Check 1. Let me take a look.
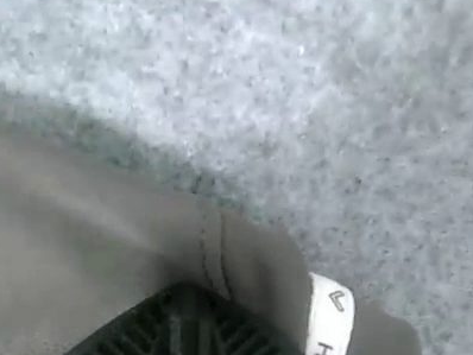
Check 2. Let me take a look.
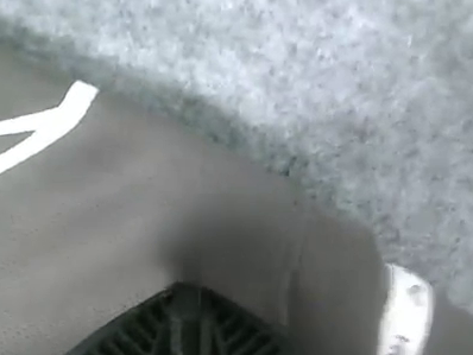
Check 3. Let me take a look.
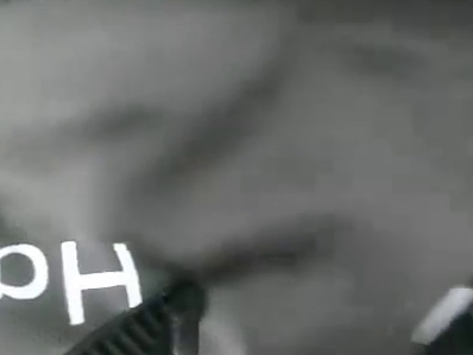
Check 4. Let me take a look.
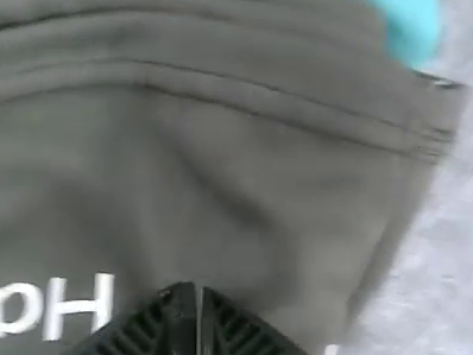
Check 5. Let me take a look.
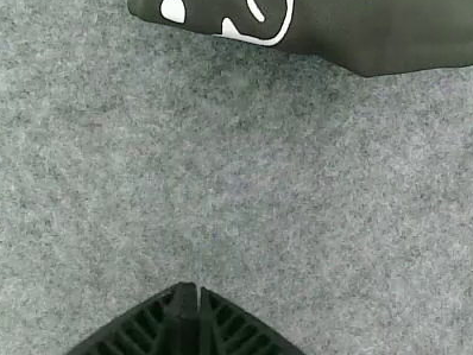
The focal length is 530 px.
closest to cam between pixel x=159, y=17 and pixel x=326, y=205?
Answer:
Pixel x=159, y=17.
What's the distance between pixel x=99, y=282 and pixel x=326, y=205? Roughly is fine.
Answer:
11 cm.
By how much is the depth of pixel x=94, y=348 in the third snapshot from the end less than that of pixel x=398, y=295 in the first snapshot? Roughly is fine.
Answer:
3 cm.
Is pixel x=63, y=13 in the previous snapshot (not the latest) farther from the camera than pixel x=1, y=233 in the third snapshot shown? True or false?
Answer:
True.
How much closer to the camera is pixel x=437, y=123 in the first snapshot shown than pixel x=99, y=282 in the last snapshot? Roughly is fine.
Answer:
12 cm.
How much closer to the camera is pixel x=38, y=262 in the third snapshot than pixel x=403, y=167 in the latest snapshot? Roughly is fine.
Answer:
12 cm.
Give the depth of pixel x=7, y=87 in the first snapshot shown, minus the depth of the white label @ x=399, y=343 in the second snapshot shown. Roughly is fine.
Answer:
-2 cm.
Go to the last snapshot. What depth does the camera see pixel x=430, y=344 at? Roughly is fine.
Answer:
25 cm.
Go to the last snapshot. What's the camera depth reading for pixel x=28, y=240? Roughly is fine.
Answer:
24 cm.
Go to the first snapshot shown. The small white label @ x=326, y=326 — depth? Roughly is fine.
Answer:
12 cm.
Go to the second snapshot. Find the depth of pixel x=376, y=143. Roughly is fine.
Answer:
13 cm.
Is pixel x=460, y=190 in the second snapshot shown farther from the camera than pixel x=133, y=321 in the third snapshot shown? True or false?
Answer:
True.
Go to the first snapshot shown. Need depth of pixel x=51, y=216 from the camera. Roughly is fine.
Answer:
12 cm.
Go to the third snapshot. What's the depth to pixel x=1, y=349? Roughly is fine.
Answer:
13 cm.
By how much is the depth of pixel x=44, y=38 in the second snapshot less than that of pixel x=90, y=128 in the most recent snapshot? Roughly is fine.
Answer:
12 cm.
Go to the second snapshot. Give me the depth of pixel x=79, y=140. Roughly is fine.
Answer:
12 cm.
